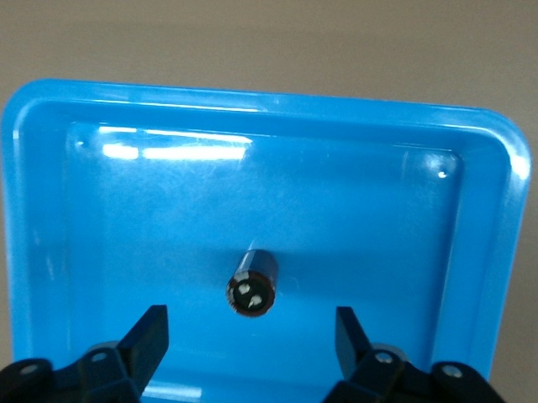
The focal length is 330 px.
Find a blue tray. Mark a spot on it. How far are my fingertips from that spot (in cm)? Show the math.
Where the fingertips would meet: pixel (251, 328), depth ≈ 16.4 cm
Blue tray: pixel (383, 205), depth ≈ 22.9 cm
Forward = object depth - fingertip depth = 22.9 - 16.4 = 6.5 cm
Right of the fingertips ≈ 8.9 cm
Down from the fingertips ≈ -6.2 cm
Distance = √(forward² + right² + down²) = √(6.5² + 8.9² + (-6.2)²) = 12.6 cm
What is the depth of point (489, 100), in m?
0.215
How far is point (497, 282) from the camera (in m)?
0.205
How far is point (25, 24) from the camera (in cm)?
22.5
